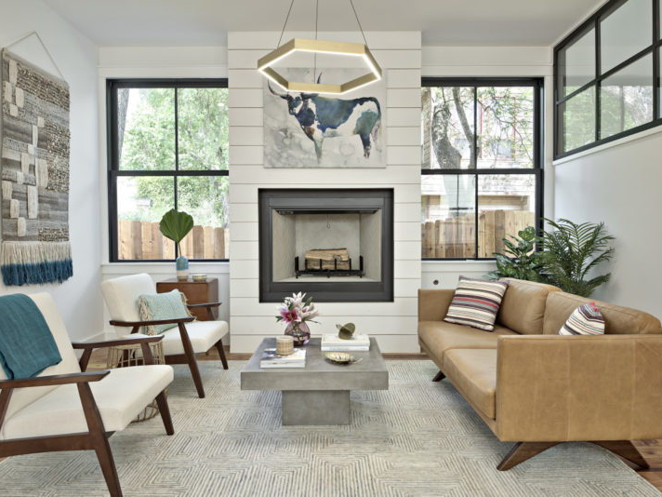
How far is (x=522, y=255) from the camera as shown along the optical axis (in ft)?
13.8

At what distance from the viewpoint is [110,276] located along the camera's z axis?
4619mm

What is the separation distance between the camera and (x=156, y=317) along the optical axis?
306 centimetres

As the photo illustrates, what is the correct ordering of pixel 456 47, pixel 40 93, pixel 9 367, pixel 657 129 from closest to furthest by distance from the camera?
pixel 9 367 → pixel 657 129 → pixel 40 93 → pixel 456 47

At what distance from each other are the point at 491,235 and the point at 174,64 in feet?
12.4

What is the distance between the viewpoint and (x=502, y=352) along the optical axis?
77.0 inches

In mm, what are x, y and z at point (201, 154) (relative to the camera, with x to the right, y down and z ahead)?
(-1389, -1000, 4705)

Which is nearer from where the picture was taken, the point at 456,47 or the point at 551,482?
the point at 551,482

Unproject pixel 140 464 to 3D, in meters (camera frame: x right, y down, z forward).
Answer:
(-0.92, 1.05, 2.12)

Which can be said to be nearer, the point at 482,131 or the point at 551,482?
the point at 551,482

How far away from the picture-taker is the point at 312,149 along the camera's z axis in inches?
164

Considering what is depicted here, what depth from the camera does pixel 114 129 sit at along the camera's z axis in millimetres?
4674

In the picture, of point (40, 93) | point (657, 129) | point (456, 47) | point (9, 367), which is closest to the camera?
point (9, 367)

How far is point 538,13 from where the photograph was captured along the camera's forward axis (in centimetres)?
389

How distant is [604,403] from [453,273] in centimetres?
268

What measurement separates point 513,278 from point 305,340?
1.95m

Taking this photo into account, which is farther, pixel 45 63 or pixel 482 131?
pixel 482 131

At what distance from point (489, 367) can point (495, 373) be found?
10 centimetres

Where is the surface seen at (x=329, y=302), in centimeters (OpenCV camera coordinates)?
(-1, 53, 427)

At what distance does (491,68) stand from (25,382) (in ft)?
15.4

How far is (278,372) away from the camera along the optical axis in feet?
7.86

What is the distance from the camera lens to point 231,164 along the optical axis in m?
4.16

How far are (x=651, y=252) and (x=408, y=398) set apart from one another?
1.99 m
